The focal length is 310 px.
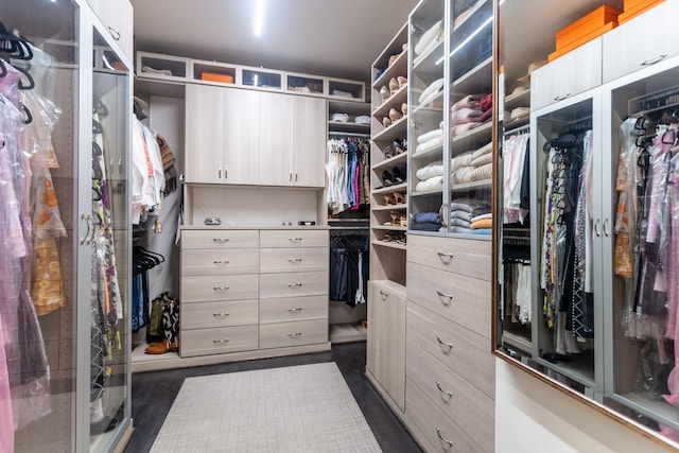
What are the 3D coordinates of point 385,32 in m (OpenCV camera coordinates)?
(0.38, -1.60, 2.52)

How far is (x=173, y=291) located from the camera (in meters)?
3.01

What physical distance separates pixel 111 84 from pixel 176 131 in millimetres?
1518

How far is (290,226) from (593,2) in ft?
7.64

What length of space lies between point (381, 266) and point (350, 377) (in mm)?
876

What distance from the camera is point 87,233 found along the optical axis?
1231 mm

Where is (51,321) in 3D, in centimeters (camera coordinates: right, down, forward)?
(-109, 36, 116)

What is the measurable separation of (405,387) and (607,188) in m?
1.44

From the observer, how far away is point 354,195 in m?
2.96

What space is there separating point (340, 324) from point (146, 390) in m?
1.84

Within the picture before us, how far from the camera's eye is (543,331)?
1.00 m

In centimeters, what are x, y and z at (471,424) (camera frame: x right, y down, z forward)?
(53, 80, 123)

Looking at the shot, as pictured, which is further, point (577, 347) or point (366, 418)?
point (366, 418)

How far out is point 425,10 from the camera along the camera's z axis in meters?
1.82

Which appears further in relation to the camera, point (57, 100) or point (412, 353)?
point (412, 353)

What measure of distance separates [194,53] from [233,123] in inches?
30.8

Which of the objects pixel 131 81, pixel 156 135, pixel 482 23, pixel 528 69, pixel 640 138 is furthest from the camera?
pixel 156 135

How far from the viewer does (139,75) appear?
2.55 meters

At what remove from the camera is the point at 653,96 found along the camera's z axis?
72cm

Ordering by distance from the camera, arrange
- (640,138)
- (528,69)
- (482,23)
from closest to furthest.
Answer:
1. (640,138)
2. (528,69)
3. (482,23)

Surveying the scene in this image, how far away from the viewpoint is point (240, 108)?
110 inches

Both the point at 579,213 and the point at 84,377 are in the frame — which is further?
the point at 84,377

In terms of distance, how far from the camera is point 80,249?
1.19 m
